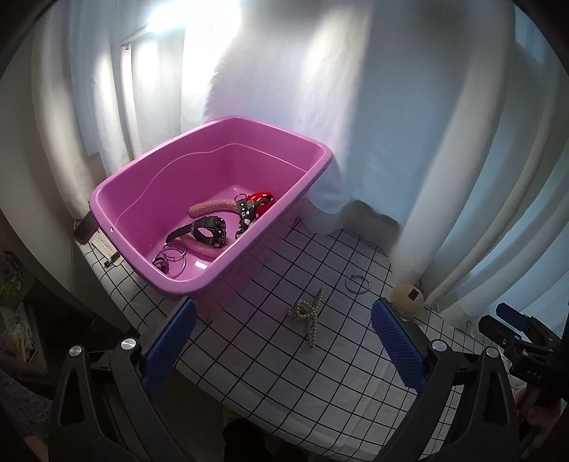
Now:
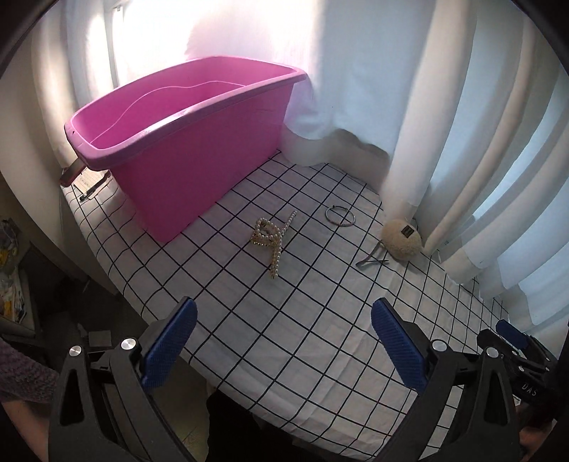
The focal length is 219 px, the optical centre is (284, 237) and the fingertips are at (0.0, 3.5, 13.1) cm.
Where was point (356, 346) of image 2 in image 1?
[375, 390]
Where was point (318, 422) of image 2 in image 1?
[350, 447]
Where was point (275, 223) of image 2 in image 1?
[307, 299]
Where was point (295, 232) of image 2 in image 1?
[323, 304]
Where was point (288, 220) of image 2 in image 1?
[319, 296]
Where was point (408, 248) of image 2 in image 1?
[413, 308]
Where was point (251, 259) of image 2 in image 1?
[290, 332]
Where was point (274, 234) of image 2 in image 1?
[310, 312]
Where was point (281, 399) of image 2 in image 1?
[323, 435]
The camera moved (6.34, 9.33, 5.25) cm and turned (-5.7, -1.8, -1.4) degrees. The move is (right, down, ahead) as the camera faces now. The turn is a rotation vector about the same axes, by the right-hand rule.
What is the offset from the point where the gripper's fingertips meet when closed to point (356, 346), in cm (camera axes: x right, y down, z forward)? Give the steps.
Match in image 1: (375, 390)
Lens distortion: too large to triangulate
Estimated depth ≈ 25.2 cm
Right of the camera ≈ 9.5 cm
Down from the camera ≈ 14.4 cm
Offset = (right, down, depth) - fingertips = (9.5, 14.4, 25.2) - (0.0, 3.5, 13.1) = (9.5, 10.9, 12.1) cm
Between the fingers? no
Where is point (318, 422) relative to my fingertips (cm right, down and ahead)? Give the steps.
Match in image 1: (350, 447)
Lens distortion: too large to triangulate
Estimated depth ≈ 19.1 cm
Right of the camera ≈ 4.0 cm
Down from the camera ≈ 22.4 cm
Offset = (right, down, depth) - fingertips = (4.0, 22.4, 19.1) - (0.0, 3.5, 13.1) = (4.0, 18.9, 6.0) cm
Between the fingers? no
